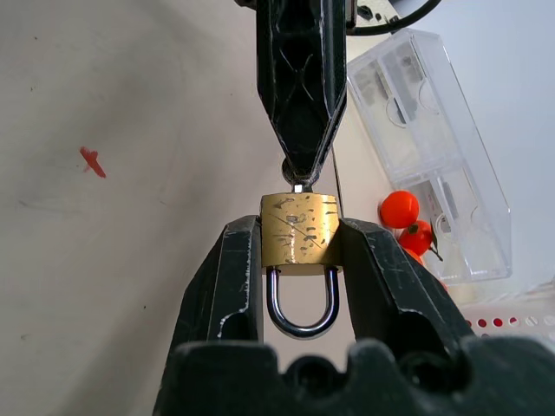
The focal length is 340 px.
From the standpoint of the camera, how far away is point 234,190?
21.8 centimetres

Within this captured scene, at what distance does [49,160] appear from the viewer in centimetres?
13.9

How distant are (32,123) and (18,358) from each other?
3.53 inches

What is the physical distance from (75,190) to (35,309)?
5.0cm

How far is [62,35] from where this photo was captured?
0.523 ft

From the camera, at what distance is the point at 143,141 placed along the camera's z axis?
0.177 m

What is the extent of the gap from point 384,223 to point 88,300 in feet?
1.010

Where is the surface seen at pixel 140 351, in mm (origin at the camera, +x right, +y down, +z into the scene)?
(-57, 62, 145)

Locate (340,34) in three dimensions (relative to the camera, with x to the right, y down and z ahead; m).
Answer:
(0.021, -0.054, 0.106)

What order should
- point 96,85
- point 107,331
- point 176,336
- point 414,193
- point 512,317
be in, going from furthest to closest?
point 414,193, point 512,317, point 96,85, point 107,331, point 176,336

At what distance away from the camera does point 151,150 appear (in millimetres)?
179

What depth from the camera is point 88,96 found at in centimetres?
16.0

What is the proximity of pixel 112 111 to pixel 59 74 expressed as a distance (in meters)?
0.026

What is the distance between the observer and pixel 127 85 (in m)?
0.179

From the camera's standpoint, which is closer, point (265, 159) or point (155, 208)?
point (155, 208)

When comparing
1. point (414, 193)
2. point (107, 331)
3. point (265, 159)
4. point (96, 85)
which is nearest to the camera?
point (107, 331)

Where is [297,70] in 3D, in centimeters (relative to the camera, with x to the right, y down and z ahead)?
(0.7, -4.2, 10.5)

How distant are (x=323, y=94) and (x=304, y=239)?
0.045m

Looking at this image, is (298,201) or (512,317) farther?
(512,317)

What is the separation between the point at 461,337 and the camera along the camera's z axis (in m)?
0.063

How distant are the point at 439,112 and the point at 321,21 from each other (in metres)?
0.326

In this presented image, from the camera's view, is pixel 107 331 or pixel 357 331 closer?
pixel 357 331

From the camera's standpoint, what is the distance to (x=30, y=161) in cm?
13.4
